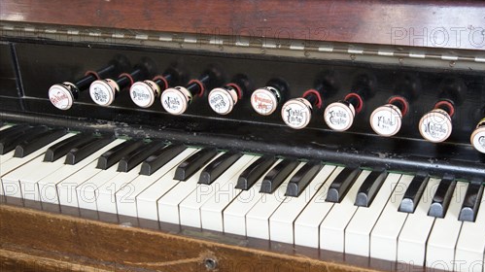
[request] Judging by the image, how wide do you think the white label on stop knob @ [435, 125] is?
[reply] about 3.1 centimetres
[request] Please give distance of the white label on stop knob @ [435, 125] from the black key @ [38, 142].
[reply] about 46.9 centimetres
